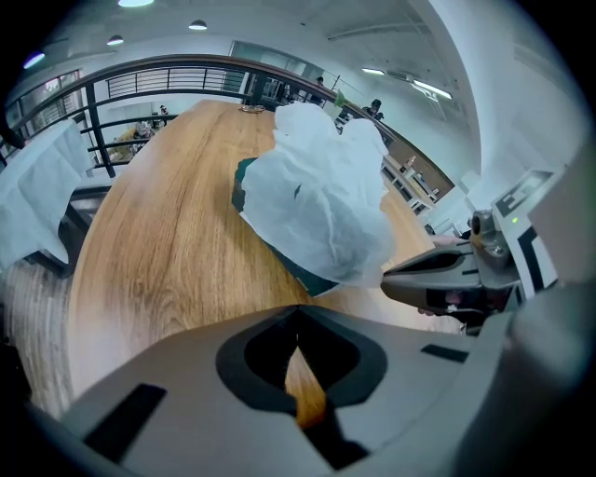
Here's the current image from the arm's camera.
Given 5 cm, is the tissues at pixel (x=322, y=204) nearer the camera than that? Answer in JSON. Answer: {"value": false}
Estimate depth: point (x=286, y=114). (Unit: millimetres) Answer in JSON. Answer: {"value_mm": 106}
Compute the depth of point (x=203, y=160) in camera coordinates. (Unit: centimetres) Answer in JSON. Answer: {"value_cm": 21.2}
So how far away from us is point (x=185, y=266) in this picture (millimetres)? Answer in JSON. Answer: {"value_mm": 124}
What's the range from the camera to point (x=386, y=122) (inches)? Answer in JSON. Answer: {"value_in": 130.3}
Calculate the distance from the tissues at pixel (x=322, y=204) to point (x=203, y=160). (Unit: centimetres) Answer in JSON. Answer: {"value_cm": 24.8}
